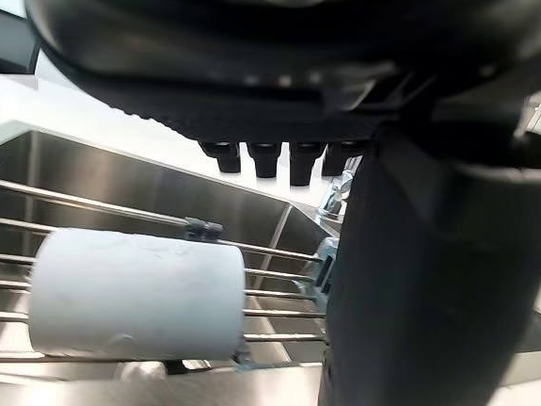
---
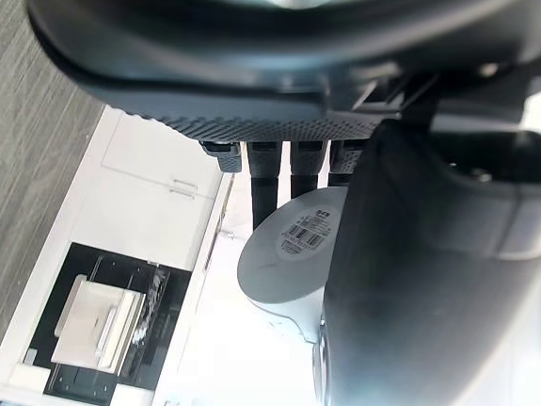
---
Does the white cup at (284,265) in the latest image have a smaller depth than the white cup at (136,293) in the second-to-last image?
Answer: yes
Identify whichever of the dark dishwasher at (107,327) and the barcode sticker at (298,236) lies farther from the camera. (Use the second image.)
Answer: the dark dishwasher
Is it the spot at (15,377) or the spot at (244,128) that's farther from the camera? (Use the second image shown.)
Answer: the spot at (15,377)
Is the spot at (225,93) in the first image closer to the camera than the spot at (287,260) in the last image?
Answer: yes
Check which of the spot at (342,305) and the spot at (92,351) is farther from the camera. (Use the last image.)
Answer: the spot at (92,351)
